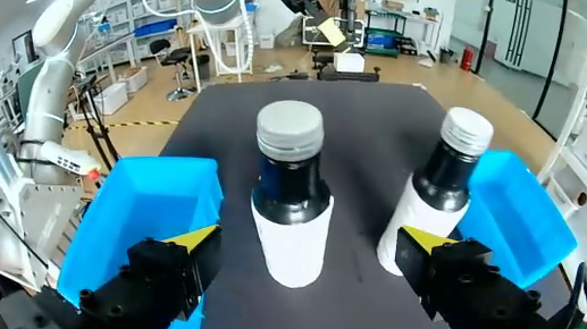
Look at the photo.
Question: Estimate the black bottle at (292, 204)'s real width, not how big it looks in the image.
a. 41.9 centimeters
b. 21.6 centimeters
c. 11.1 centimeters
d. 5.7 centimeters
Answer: d.

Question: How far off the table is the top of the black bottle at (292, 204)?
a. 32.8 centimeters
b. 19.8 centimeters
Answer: b.

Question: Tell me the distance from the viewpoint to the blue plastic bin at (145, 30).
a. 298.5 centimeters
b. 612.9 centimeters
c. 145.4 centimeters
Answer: a.

